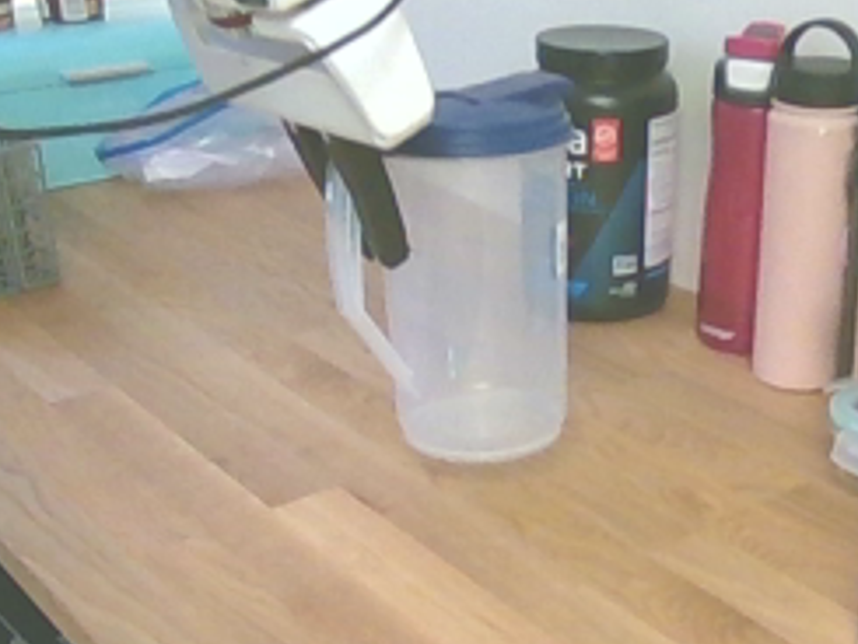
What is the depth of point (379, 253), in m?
0.79
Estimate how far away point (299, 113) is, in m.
0.72
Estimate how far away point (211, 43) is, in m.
0.76
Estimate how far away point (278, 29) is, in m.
0.66
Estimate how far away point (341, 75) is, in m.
0.65
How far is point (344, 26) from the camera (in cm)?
64.5
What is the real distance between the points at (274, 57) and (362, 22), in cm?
8.4
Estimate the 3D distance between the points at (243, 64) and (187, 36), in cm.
6.0
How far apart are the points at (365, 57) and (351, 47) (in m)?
0.008
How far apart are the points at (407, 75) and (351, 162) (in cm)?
9.4
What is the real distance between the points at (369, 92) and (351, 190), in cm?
10.7
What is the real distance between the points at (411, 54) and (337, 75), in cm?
3.9
